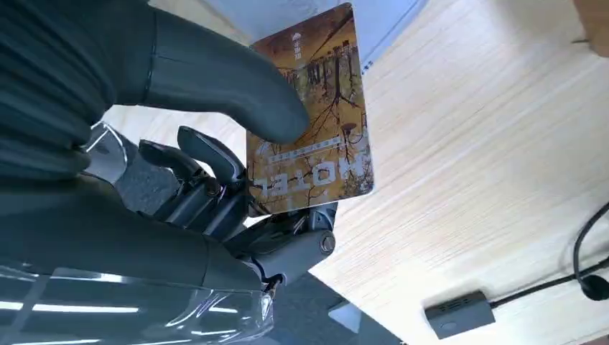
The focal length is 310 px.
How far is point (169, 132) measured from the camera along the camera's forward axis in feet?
0.732

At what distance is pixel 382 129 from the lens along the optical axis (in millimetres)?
232

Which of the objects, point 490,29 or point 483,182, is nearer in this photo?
point 490,29

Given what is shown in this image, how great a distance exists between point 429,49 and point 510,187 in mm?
161

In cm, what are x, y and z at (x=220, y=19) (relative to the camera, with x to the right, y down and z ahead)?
(-4.9, -9.0, 17.8)

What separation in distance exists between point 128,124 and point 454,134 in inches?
9.49

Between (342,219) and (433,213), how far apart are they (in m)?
0.086

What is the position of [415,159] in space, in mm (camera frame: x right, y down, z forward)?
(90, -12, 252)

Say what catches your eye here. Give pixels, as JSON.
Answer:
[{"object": "hotel card", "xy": [312, 118]}]

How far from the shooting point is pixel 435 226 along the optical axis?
30.3cm

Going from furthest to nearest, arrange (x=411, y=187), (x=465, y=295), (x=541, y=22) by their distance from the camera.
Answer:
(x=465, y=295) → (x=411, y=187) → (x=541, y=22)

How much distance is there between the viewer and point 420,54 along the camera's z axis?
0.660ft

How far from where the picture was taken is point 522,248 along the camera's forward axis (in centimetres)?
33.5

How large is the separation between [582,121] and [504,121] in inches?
2.57

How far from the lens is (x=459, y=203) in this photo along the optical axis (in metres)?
0.285

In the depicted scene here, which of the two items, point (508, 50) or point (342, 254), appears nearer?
point (508, 50)

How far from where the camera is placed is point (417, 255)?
32.8 cm

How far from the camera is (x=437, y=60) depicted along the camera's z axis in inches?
8.04
